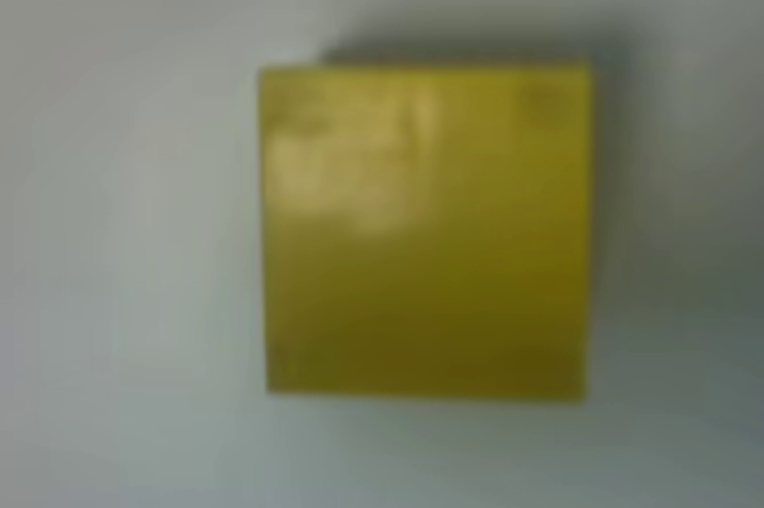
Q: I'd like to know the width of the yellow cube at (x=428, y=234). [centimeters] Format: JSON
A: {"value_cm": 3.9}
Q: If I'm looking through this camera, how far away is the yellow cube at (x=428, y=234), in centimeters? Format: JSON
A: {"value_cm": 16.6}
